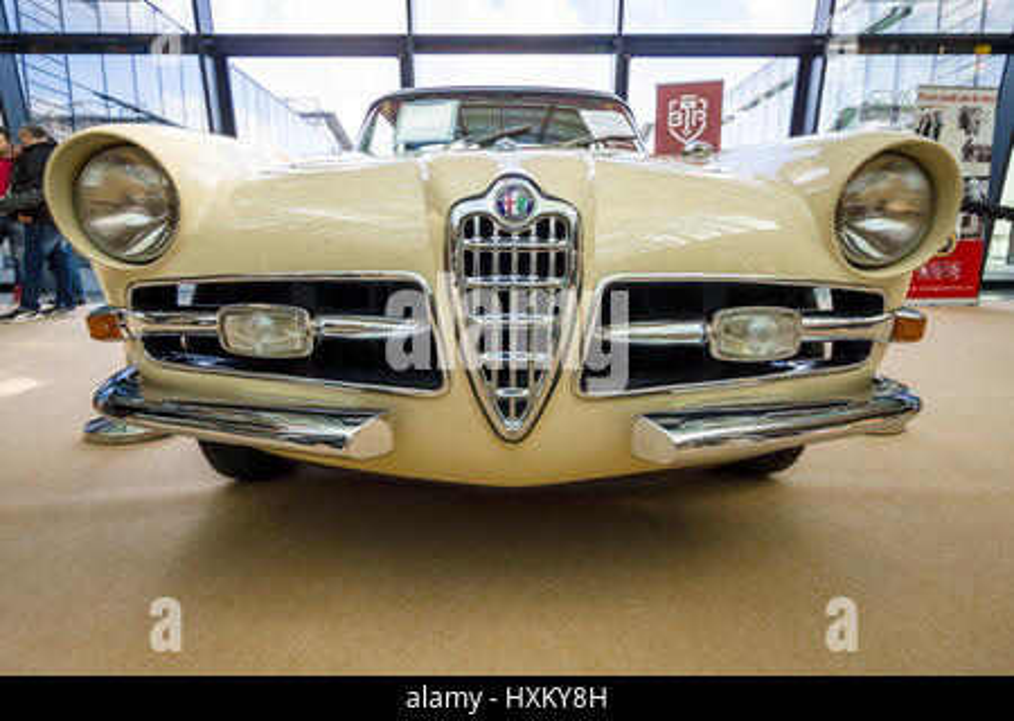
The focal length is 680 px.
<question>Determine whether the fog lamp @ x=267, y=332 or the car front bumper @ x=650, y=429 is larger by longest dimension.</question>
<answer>the car front bumper</answer>
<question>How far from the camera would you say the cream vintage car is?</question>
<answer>124 centimeters</answer>
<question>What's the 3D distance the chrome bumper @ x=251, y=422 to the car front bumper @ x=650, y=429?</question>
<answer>73 centimeters</answer>
